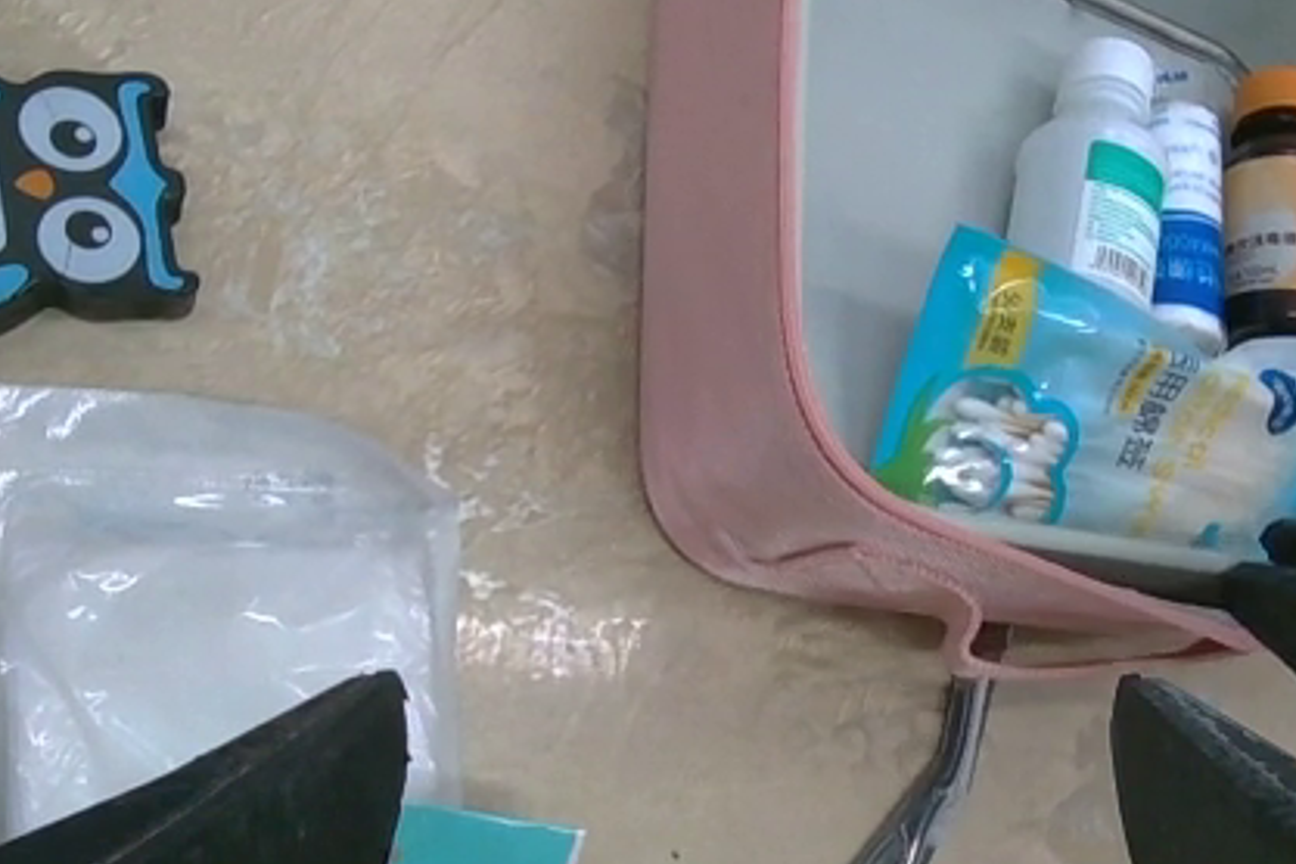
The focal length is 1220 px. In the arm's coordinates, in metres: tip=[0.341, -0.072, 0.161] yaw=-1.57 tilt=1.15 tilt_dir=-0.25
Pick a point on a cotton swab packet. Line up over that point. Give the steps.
Cotton swab packet: pixel (1045, 402)
Going straight down, the gripper lands at: (459, 741)
Gap right in the picture ~ 0.143 m
Gap up in the picture ~ 0.093 m
Picture right, in the arm's axes = (cos(yaw), sin(yaw)) = (cos(-1.57), sin(-1.57)) = (0.001, -1.000)
Picture up, in the arm's axes = (-sin(yaw), cos(yaw)) = (1.000, 0.001)
Move = gap right * picture right + gap up * picture up = 0.143 * (0.001, -1.000) + 0.093 * (1.000, 0.001) = (0.093, -0.143) m
New position = tip + move = (0.341, -0.072) + (0.093, -0.143) = (0.434, -0.215) m
Length of the move = sqrt(0.093**2 + (-0.143)**2) = 0.171 m
Lined up to begin with (within 0.02 m)? 0.171 >= 0.02, so no
